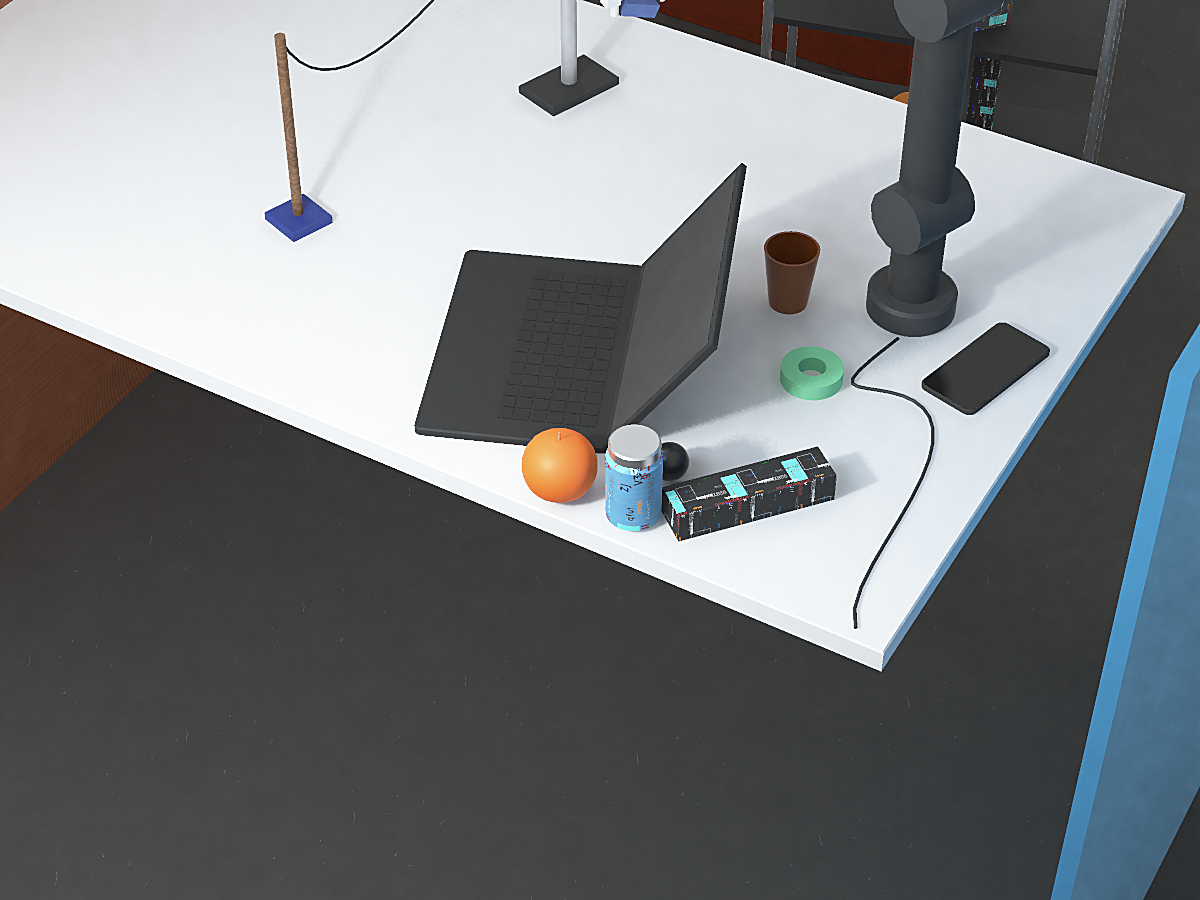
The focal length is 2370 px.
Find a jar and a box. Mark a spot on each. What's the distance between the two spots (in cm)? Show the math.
Jar: pixel (634, 478), depth: about 246.1 cm
Box: pixel (748, 493), depth: about 251.1 cm
Difference in the image plane: about 12.3 cm
Depth difference = 251.1 - 246.1 = 5.0 cm
Distance = sqrt(difference in the image plane^2 + depth difference^2) = sqrt(12.3^2 + 5.0^2) = 13.3 cm
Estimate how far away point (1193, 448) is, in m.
2.110
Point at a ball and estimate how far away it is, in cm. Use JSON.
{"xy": [674, 461], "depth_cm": 254.9}
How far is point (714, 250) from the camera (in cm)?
262.8
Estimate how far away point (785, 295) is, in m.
2.762
